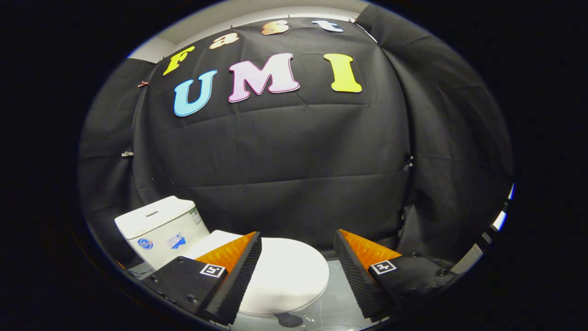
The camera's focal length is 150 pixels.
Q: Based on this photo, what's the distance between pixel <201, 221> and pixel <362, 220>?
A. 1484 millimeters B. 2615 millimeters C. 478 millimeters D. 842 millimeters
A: D
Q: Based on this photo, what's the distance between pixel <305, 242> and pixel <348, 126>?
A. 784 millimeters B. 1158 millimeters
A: A
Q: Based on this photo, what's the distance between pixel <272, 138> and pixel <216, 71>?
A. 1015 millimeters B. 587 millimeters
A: B
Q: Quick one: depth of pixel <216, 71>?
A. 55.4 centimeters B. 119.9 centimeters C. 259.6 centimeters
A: A
